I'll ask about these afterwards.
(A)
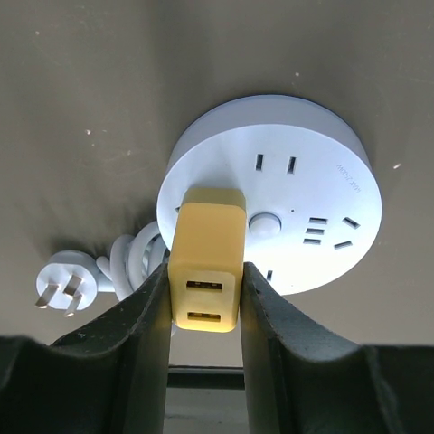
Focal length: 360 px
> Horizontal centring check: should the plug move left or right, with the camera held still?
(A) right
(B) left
A
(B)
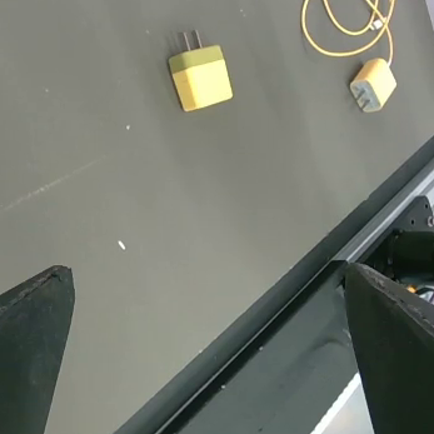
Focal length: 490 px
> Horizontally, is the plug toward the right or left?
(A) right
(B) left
A
